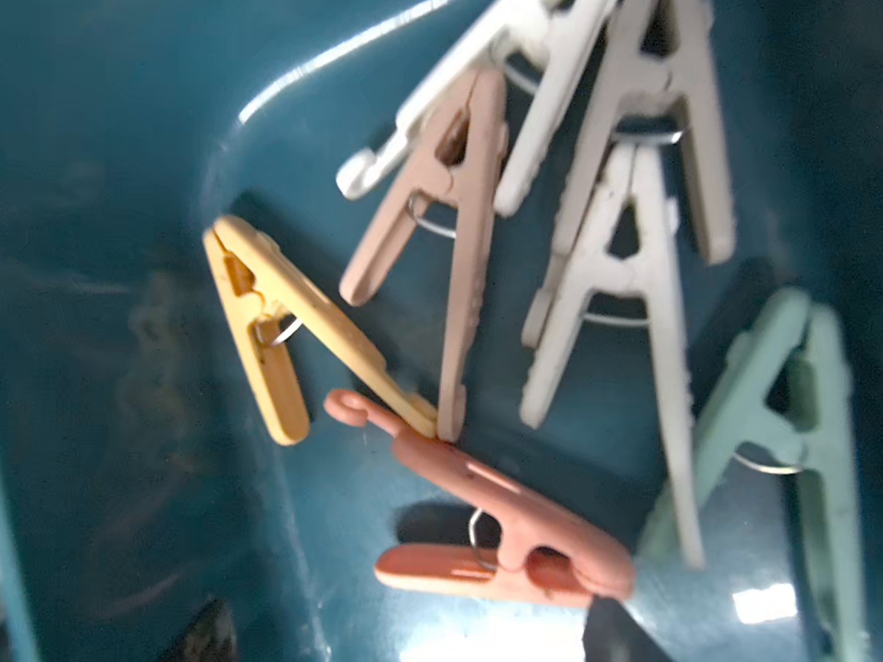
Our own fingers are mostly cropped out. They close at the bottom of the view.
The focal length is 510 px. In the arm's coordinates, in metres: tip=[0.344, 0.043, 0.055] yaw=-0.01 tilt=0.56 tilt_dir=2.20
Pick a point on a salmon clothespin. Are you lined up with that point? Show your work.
Salmon clothespin: pixel (504, 547)
Spot straight below the gripper: (447, 557)
Gap right in the picture ≈ 0.015 m
Gap up in the picture ≈ 0.006 m
Picture right, in the arm's axes = (cos(yaw), sin(yaw)) = (cos(-0.01), sin(-0.01)) = (1.000, -0.010)
Picture up, in the arm's axes = (-sin(yaw), cos(yaw)) = (0.010, 1.000)
Move = gap right × picture right + gap up × picture up = 0.015 × (1.000, -0.010) + 0.006 × (0.010, 1.000) = (0.015, 0.006) m
Goal = tip + move = (0.344, 0.043) + (0.015, 0.006) = (0.359, 0.049) m
Length of the move = √(0.015² + 0.006²) = 0.016 m
Lined up (within 0.02 m)? 0.016 < 0.02, so yes
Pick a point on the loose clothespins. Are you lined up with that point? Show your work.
Loose clothespins: pixel (610, 206)
Spot straight below the gripper: (447, 557)
Gap right in the picture ≈ 0.035 m
Gap up in the picture ≈ 0.075 m
Picture right, in the arm's axes = (cos(yaw), sin(yaw)) = (cos(-0.01), sin(-0.01)) = (1.000, -0.010)
Picture up, in the arm's axes = (-sin(yaw), cos(yaw)) = (0.010, 1.000)
Move = gap right × picture right + gap up × picture up = 0.035 × (1.000, -0.010) + 0.075 × (0.010, 1.000) = (0.036, 0.075) m
Goal = tip + move = (0.344, 0.043) + (0.036, 0.075) = (0.380, 0.118) m
Length of the move = √(0.036² + 0.075²) = 0.083 m
Lined up (within 0.02 m)? 0.083 ≥ 0.02, so no
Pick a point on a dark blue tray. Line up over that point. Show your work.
Dark blue tray: pixel (84, 206)
Spot straight below the gripper: (447, 557)
Gap right in the picture ≈ -0.079 m
Gap up in the picture ≈ 0.078 m
Picture right, in the arm's axes = (cos(yaw), sin(yaw)) = (cos(-0.01), sin(-0.01)) = (1.000, -0.010)
Picture up, in the arm's axes = (-sin(yaw), cos(yaw)) = (0.010, 1.000)
Move = gap right × picture right + gap up × picture up = -0.079 × (1.000, -0.010) + 0.078 × (0.010, 1.000) = (-0.078, 0.079) m
Goal = tip + move = (0.344, 0.043) + (-0.078, 0.079) = (0.266, 0.122) m
Length of the move = √((-0.078)² + 0.079²) = 0.111 m
Already lined up (within 0.02 m)? 0.111 ≥ 0.02, so no
